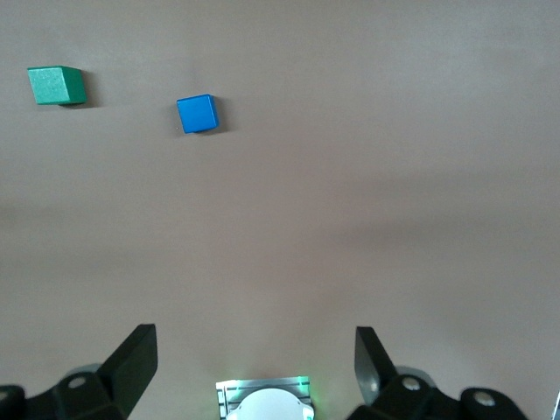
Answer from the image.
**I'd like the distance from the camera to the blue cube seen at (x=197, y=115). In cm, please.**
50

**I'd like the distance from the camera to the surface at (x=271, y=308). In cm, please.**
66

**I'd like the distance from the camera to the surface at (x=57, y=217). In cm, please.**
58

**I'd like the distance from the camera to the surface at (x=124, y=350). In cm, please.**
12

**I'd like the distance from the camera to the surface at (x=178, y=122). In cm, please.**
55

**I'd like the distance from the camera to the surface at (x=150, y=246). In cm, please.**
61

